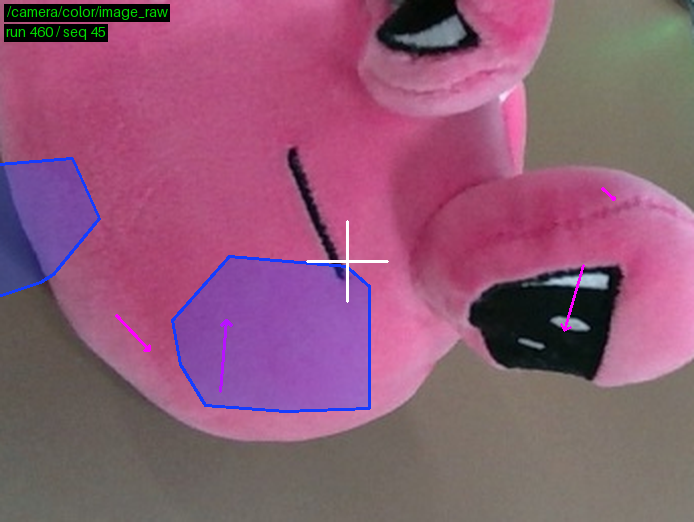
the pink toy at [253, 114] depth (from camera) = 0.159 metres
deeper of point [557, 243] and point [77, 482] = point [77, 482]
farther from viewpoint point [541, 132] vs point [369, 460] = point [541, 132]
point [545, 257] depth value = 0.139 metres
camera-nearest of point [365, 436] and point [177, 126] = point [177, 126]
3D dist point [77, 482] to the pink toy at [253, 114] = 0.163 metres
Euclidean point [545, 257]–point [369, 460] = 0.221 metres
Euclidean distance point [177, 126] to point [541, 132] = 0.318 metres
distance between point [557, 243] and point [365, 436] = 0.220 metres
